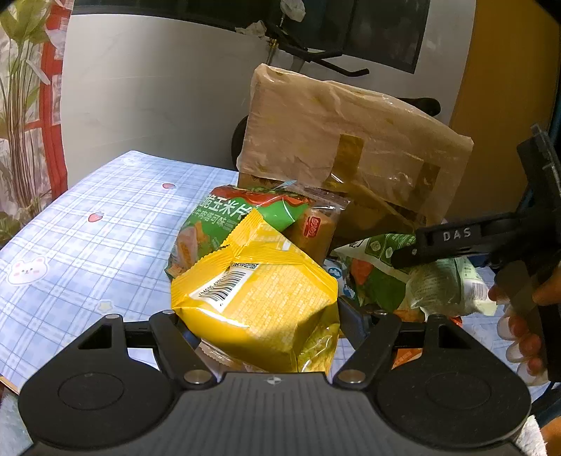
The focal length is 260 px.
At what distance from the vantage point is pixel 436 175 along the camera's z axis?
273mm

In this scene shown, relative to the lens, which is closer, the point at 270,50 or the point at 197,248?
the point at 197,248

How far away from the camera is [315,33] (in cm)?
128.5

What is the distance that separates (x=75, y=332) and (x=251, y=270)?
18.5 cm

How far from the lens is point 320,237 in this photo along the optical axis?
0.231 m

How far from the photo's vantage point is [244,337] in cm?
10.0

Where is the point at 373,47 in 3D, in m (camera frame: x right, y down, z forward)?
(0.549, -1.073, 1.107)

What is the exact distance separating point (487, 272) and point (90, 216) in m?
0.703

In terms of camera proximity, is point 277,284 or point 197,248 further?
point 197,248

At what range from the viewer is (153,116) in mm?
1042

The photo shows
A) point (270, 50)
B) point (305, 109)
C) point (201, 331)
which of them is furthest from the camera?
point (270, 50)

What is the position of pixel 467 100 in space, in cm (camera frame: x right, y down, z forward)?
(54.1, -38.9, 51.1)

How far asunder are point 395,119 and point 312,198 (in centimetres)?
13.5

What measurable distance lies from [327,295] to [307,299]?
0.48 inches

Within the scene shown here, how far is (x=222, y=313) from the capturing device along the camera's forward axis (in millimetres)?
103

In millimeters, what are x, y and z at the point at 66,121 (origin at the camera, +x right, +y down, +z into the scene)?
(-816, -454, 697)

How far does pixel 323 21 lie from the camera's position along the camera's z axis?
1238 mm

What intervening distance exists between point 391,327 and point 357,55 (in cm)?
161.0

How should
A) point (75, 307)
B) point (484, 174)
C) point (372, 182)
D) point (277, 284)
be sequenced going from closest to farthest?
point (277, 284), point (75, 307), point (372, 182), point (484, 174)

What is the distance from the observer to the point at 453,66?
843 millimetres

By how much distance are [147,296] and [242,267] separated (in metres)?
0.155

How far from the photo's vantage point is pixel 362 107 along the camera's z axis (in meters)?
0.242

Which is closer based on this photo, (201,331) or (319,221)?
(201,331)
